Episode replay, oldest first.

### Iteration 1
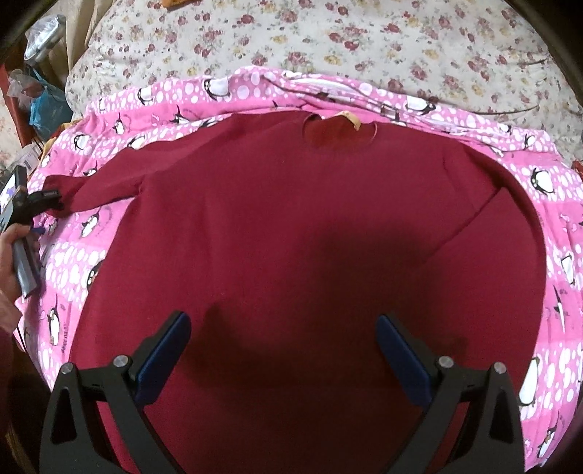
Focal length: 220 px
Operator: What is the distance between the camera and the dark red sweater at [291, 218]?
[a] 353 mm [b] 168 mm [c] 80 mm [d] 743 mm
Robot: [b]
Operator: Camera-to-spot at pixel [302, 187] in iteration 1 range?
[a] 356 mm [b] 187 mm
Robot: [b]
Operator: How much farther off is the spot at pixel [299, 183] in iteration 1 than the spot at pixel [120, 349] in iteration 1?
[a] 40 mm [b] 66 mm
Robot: [b]

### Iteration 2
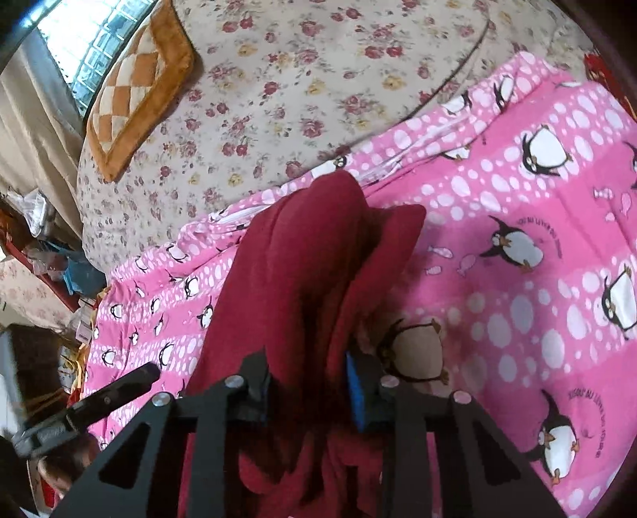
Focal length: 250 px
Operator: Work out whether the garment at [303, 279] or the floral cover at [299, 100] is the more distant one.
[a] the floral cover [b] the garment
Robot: [a]
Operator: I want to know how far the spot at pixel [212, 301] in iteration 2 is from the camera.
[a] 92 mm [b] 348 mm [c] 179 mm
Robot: [b]
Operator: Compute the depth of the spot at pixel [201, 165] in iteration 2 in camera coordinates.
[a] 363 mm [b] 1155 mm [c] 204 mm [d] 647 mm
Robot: [a]
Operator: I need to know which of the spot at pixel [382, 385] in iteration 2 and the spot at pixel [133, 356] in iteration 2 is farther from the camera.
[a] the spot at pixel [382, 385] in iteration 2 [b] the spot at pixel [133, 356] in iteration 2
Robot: [b]
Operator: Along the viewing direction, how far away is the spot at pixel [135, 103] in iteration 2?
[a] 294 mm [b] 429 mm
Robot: [a]
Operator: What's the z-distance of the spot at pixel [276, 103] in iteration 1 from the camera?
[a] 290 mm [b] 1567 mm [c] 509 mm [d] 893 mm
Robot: [a]
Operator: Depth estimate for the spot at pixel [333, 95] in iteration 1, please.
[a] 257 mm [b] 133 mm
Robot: [a]
